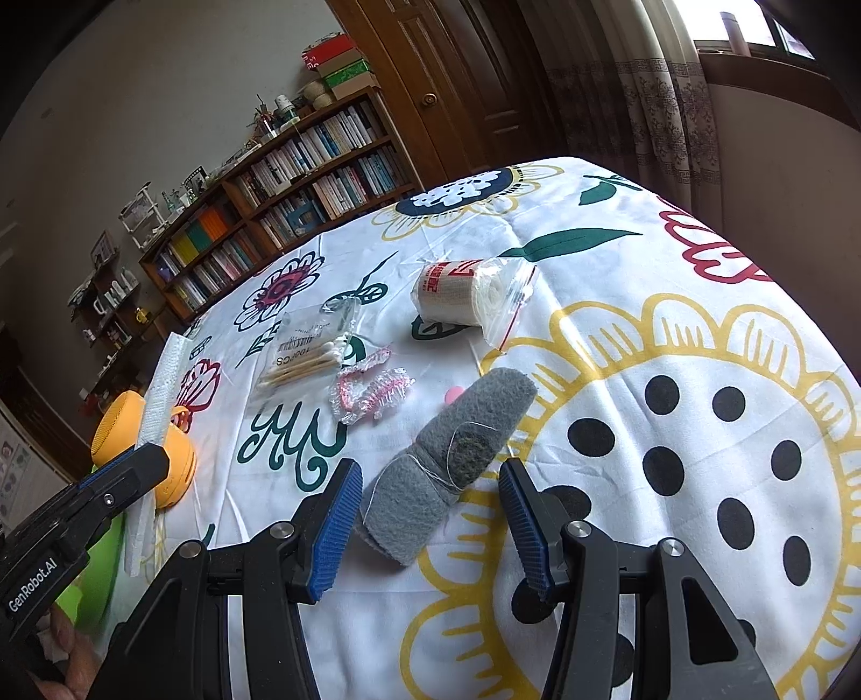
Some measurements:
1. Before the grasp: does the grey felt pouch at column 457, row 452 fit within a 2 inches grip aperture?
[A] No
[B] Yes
B
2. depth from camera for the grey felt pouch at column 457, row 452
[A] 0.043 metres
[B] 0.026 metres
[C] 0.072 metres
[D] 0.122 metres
D
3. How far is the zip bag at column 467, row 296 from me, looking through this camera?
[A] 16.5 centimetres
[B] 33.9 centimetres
A
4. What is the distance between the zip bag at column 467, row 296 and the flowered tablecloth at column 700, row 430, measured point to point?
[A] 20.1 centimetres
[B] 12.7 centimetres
B
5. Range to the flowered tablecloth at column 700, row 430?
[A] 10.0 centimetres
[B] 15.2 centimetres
A
